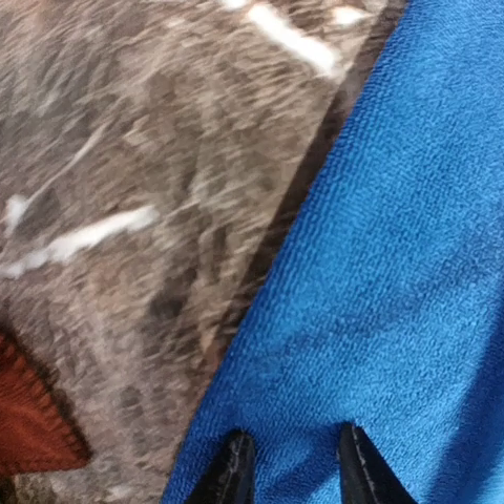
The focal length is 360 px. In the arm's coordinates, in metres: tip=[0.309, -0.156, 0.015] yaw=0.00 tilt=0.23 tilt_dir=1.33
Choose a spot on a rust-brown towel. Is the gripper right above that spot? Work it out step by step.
Rust-brown towel: pixel (16, 433)
Where the gripper would land: (296, 444)
Gap right in the picture ≈ -0.091 m
Gap up in the picture ≈ -0.001 m
Picture right, in the arm's axes = (cos(yaw), sin(yaw)) = (cos(0.00), sin(0.00)) = (1.000, 0.000)
Picture up, in the arm's axes = (-sin(yaw), cos(yaw)) = (0.000, 1.000)
Move = gap right × picture right + gap up × picture up = -0.091 × (1.000, 0.000) + (-0.001) × (0.000, 1.000) = (-0.091, -0.001) m
Goal = tip + move = (0.309, -0.156) + (-0.091, -0.001) = (0.218, -0.157) m
Distance to move = √((-0.091)² + (-0.001)²) = 0.091 m
Lined up (within 0.02 m)? 0.091 ≥ 0.02, so no
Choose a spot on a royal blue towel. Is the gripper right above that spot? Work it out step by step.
Royal blue towel: pixel (442, 307)
Where the gripper would land: (296, 444)
Gap right in the picture ≈ 0.037 m
Gap up in the picture ≈ 0.041 m
Picture right, in the arm's axes = (cos(yaw), sin(yaw)) = (cos(0.00), sin(0.00)) = (1.000, 0.000)
Picture up, in the arm's axes = (-sin(yaw), cos(yaw)) = (0.000, 1.000)
Move = gap right × picture right + gap up × picture up = 0.037 × (1.000, 0.000) + 0.041 × (0.000, 1.000) = (0.037, 0.041) m
Goal = tip + move = (0.309, -0.156) + (0.037, 0.041) = (0.346, -0.115) m
Distance to move = √(0.037² + 0.041²) = 0.055 m
Lined up (within 0.02 m)? 0.055 ≥ 0.02, so no
